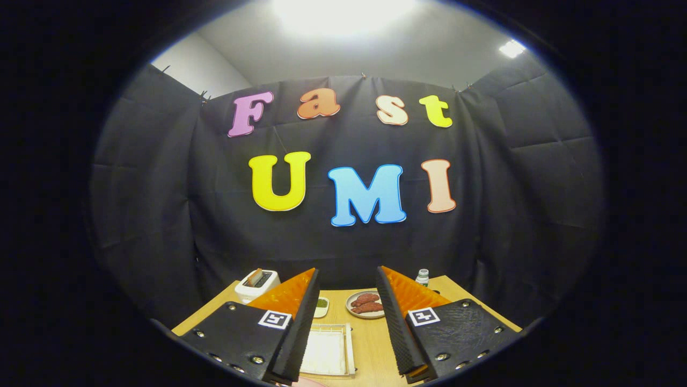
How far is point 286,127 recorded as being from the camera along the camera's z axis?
79.8 cm

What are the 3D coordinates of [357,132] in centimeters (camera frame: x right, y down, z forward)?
(4.2, -38.4, 80.9)

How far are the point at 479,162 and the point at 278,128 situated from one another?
1142 millimetres

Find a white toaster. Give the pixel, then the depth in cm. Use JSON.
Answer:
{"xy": [256, 285], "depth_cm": 51.0}

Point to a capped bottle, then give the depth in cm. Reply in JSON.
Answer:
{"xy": [422, 276], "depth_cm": 52.5}

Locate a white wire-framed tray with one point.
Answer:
(327,352)

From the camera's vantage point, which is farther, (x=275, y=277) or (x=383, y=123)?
(x=383, y=123)

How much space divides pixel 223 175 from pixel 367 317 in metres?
1.028

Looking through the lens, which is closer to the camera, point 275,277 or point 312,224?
point 275,277

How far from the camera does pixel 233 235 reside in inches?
30.15

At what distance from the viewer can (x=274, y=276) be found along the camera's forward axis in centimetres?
59.3

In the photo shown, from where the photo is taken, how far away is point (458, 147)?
2.678ft

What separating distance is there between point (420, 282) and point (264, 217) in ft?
2.459

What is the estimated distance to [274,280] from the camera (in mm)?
573

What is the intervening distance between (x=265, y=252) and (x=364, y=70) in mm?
1375

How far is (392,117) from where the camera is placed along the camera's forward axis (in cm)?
81.8

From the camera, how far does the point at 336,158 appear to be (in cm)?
80.4

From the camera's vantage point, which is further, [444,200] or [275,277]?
[444,200]

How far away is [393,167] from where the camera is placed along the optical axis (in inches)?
31.87

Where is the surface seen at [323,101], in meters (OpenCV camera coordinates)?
(-0.133, -0.611, 0.805)
